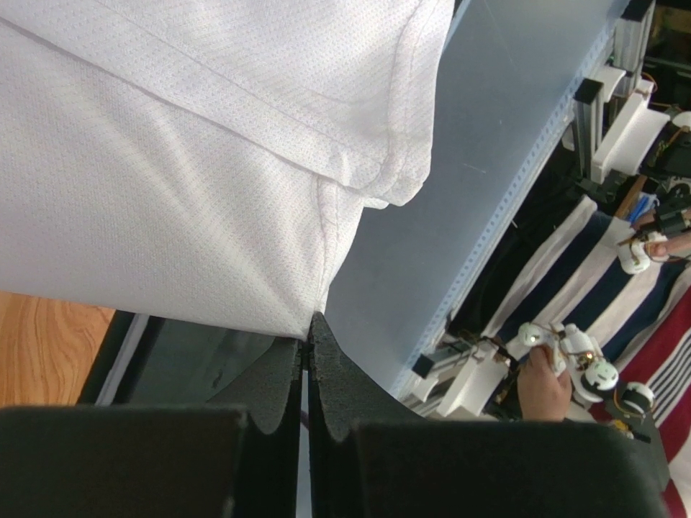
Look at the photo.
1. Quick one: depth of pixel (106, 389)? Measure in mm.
222 mm
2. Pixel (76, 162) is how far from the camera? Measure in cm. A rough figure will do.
11 cm
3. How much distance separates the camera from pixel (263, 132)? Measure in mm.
123 mm
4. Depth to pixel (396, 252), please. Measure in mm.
415 mm
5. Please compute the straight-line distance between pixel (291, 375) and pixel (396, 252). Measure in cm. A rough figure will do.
33 cm
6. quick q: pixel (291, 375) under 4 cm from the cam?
no
